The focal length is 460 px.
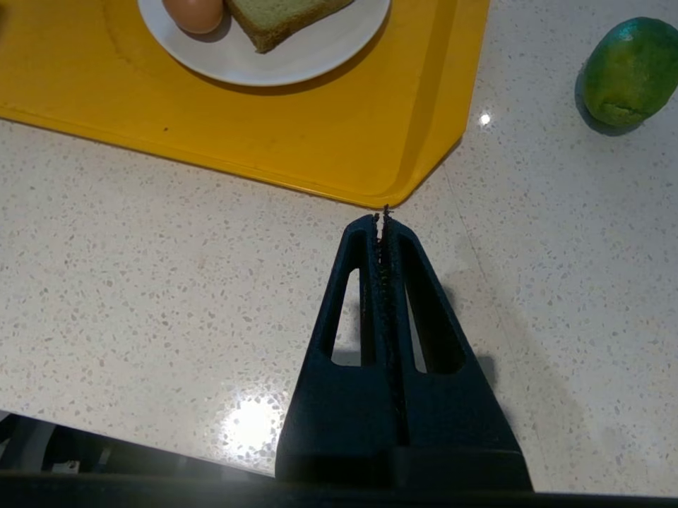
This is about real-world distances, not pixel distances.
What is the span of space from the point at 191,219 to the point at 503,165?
23.3 centimetres

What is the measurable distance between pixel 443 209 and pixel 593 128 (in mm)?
139

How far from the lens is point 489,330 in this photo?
0.32m

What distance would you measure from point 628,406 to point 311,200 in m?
0.26

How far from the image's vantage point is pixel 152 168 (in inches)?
13.07

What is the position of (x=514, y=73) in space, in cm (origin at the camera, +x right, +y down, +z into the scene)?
(13.8, -14.4, 36.5)

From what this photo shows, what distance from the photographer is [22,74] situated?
0.34 m

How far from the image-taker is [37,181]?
0.33m

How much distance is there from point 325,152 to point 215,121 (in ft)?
0.28

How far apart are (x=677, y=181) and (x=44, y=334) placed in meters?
0.47

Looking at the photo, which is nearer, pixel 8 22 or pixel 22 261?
pixel 22 261

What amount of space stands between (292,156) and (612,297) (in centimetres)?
25.0

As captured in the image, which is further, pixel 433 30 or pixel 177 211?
pixel 433 30

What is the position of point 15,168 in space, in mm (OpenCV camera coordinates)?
(-237, -62, 327)

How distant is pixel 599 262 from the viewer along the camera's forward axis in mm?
332

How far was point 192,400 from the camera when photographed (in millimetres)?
295

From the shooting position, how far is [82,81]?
344mm

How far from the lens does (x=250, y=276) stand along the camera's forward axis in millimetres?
317

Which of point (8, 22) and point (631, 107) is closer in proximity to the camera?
point (631, 107)

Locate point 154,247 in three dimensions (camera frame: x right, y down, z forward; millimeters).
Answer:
(-131, -5, 318)

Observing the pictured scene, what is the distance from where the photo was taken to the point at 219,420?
0.29 m
